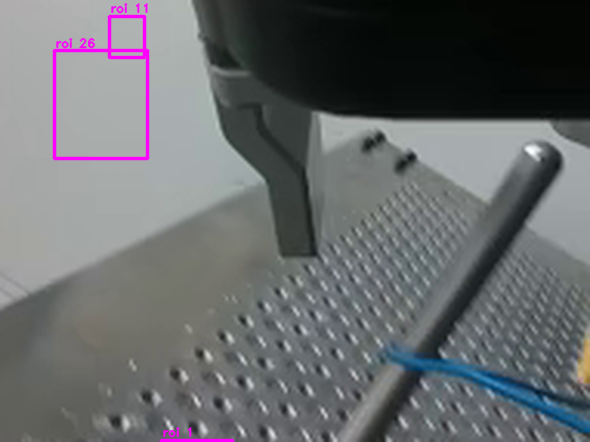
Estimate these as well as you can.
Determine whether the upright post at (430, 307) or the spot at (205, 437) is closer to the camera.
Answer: upright post at (430, 307)
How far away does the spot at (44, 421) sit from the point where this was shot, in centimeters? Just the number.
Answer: 31.1
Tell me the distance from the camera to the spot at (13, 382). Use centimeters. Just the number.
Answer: 32.0
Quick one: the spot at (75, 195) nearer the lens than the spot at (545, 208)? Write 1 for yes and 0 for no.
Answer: 0
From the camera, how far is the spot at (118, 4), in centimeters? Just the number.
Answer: 131.0
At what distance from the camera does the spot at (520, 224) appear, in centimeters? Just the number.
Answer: 24.6
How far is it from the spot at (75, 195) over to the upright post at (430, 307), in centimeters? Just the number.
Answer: 120.7
